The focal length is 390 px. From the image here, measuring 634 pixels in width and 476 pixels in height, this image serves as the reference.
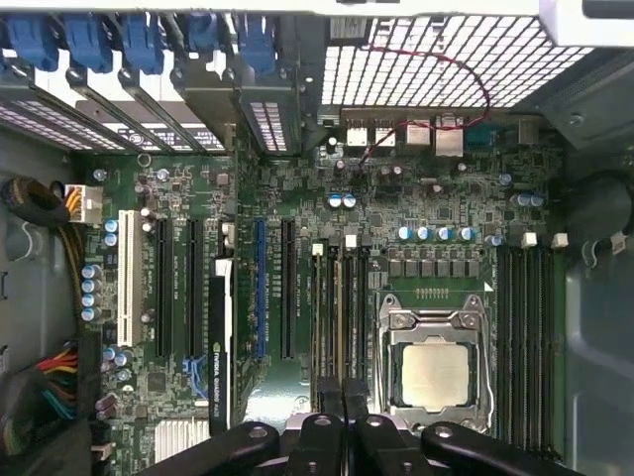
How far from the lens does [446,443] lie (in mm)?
94

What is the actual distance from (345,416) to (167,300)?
172 mm

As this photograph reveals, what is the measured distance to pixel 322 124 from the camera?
23.7cm

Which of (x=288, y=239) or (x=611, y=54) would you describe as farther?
(x=288, y=239)

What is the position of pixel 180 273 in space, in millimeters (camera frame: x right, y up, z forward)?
(-89, -19, 259)

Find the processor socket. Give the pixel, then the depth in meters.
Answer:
(431, 372), 0.253 meters

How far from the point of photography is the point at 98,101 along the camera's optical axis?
0.169 m

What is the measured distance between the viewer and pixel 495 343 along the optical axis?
10.30 inches

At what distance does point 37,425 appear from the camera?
21.1cm

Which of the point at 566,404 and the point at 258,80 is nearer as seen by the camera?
the point at 258,80

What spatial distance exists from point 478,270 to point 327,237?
0.103 meters

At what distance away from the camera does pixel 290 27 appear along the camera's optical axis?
0.146 metres

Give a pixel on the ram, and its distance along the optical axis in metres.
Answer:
[342, 317], 0.259 metres

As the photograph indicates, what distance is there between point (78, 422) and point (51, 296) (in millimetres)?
76

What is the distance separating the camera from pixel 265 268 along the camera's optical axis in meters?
0.261

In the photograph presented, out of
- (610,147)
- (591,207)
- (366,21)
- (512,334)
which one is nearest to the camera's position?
(366,21)

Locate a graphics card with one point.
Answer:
(220,347)

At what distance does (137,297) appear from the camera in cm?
25.0

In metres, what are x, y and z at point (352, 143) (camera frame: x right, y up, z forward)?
(0.023, 0.063, 0.246)

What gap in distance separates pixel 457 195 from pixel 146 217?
0.206 meters
